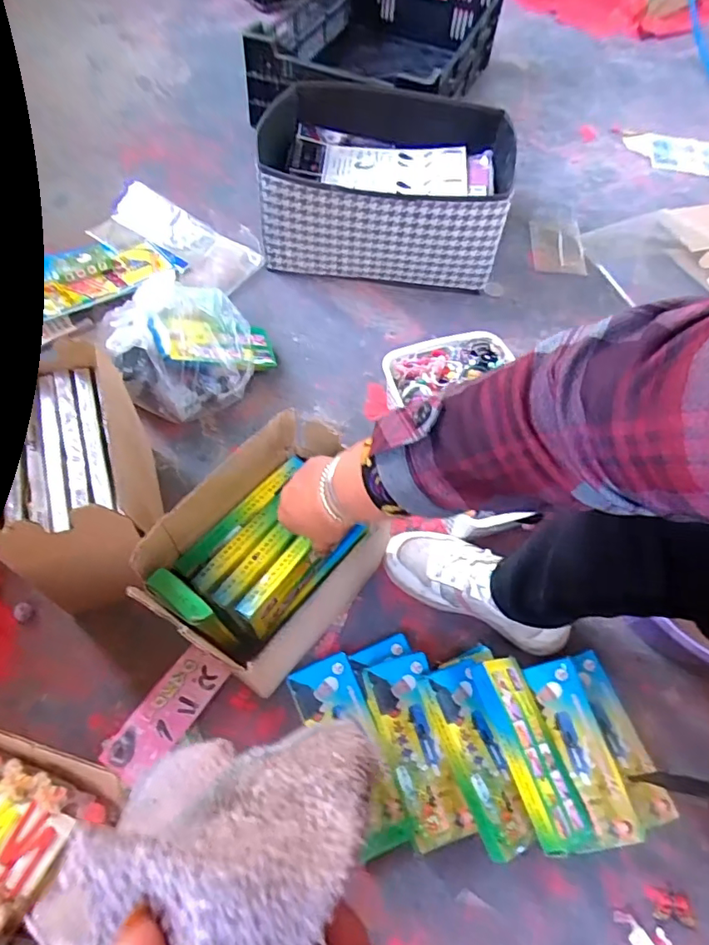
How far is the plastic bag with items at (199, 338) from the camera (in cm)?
80.1
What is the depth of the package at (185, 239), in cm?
102.4
